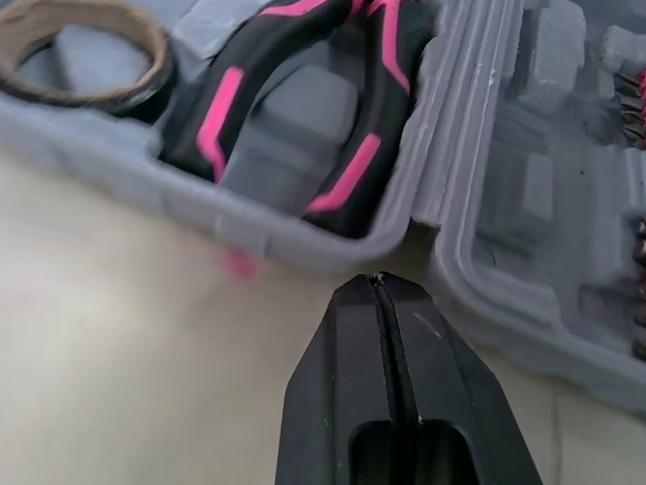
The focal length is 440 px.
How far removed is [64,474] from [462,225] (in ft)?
0.283

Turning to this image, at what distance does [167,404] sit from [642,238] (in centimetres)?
12.1

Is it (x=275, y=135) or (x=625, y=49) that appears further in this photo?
(x=625, y=49)

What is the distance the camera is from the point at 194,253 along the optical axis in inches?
3.73

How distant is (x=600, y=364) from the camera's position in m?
0.087

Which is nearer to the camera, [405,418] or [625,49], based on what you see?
[405,418]

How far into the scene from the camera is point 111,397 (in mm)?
81

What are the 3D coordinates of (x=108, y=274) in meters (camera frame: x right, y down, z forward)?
(-0.044, 0.007, 0.090)

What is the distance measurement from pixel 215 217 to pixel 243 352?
0.028m

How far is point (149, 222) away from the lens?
0.096 meters

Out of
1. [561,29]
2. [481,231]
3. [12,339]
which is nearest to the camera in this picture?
[12,339]

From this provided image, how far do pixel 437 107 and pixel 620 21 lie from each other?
0.121 m

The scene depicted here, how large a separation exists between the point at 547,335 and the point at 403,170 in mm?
44

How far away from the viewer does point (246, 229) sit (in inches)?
3.44

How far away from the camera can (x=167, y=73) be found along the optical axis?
0.096m

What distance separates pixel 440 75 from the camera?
0.110m

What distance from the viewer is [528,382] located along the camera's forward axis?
0.095 m

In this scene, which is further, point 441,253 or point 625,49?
point 625,49

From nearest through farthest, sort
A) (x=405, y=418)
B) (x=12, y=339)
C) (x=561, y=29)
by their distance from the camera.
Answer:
(x=405, y=418), (x=12, y=339), (x=561, y=29)

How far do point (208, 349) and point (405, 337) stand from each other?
0.041 m

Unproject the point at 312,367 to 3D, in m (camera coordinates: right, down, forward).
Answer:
(-0.002, 0.020, 0.069)

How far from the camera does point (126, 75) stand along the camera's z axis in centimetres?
9.7

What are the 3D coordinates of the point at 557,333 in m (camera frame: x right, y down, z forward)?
(0.047, 0.018, 0.086)
